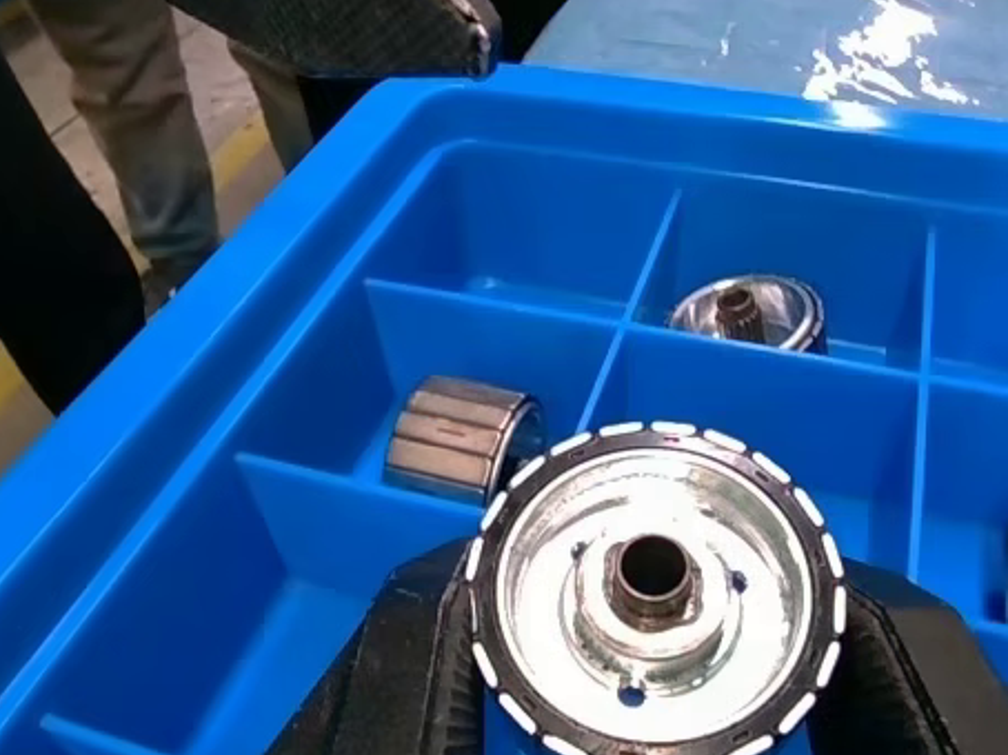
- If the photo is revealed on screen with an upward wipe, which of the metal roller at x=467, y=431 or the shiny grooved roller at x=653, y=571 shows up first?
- The shiny grooved roller.
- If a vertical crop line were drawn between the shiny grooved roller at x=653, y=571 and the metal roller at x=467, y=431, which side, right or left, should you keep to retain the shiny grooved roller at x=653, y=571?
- Right.
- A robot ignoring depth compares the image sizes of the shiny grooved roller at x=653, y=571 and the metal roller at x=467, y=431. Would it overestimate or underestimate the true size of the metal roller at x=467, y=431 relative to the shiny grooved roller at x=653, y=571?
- Underestimate.
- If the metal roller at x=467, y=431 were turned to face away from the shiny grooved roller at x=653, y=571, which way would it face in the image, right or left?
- Left.
